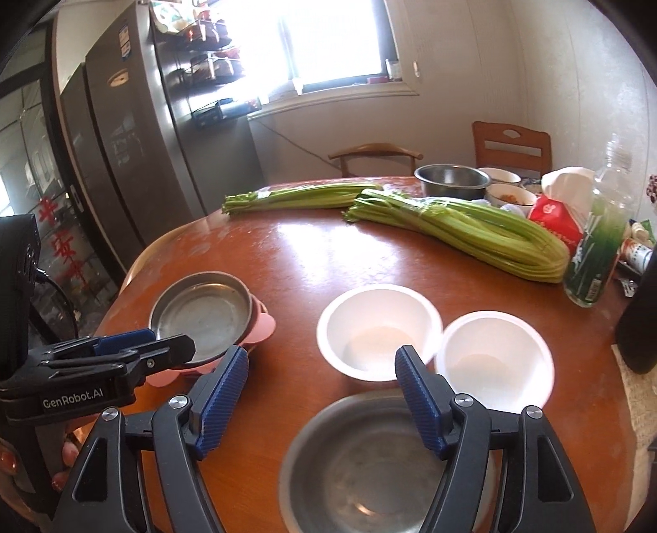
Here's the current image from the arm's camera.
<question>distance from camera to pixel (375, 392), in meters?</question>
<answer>Maybe 0.175 m.</answer>
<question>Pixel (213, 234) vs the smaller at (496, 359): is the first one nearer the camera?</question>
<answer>no</answer>
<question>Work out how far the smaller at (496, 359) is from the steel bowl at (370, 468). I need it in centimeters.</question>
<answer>Around 15.8 cm.</answer>
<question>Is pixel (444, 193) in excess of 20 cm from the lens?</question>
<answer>yes</answer>
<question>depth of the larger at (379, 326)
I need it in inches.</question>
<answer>Estimated at 10.7 in.</answer>
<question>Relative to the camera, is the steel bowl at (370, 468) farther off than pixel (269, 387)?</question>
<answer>no</answer>
